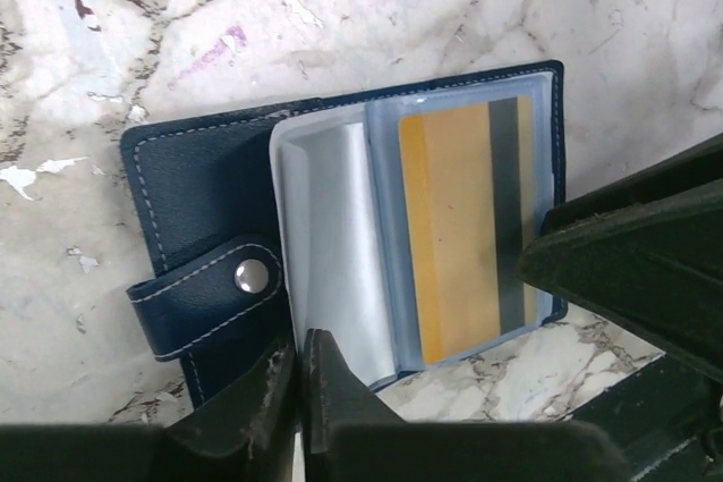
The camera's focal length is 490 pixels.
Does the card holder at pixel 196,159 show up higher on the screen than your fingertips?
yes
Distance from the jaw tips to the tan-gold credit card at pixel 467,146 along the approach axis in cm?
~5.4 cm
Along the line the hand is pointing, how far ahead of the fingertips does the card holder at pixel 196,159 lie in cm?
~2.9 cm
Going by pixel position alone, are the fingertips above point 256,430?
yes
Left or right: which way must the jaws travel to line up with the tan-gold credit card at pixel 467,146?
right
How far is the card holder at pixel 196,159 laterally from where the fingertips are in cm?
left: 2.9 cm
